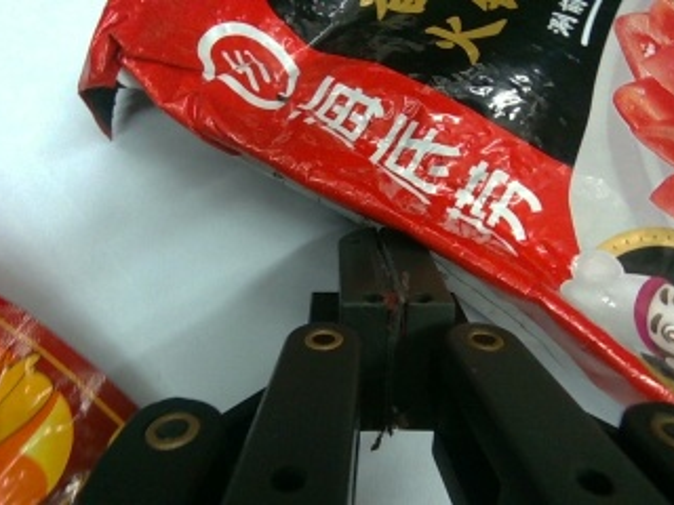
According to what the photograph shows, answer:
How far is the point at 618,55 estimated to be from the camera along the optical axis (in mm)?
107

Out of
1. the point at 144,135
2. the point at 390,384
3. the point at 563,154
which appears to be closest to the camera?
the point at 390,384

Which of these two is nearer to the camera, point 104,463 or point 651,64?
point 104,463

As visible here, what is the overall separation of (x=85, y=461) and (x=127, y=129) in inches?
3.16

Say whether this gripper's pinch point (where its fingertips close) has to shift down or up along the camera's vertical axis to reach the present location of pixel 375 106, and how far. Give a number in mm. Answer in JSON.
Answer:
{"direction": "up", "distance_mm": 41}

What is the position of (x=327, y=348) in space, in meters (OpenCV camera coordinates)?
(-0.001, 0.015, 0.069)

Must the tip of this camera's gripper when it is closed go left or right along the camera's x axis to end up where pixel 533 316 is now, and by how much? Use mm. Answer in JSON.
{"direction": "right", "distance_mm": 30}

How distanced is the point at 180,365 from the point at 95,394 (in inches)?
0.71

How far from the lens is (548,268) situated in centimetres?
9.1

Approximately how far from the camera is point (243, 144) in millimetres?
97

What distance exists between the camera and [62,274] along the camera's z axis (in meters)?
0.11

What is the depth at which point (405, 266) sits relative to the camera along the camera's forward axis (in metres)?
0.08

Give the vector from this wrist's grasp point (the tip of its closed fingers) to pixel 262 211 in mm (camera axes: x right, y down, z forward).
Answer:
(-28, -18, 3)

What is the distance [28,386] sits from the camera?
91 millimetres

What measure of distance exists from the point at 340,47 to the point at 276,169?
3.6cm

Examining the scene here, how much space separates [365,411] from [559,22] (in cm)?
10.2

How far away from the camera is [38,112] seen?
12.0cm

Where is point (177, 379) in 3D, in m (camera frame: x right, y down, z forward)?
(-0.036, 0.029, 0.103)

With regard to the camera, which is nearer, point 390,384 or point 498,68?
point 390,384

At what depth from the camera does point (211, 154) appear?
0.12 metres

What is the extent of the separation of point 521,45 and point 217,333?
99mm

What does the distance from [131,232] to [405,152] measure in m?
0.07

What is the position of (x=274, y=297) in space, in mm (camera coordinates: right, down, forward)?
(-15, 11, 110)

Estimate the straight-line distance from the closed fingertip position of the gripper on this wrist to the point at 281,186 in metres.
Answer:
0.04

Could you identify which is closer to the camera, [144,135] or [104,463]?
[104,463]

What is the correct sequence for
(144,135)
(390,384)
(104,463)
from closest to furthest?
(104,463)
(390,384)
(144,135)

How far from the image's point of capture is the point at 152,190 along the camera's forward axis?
0.12 m
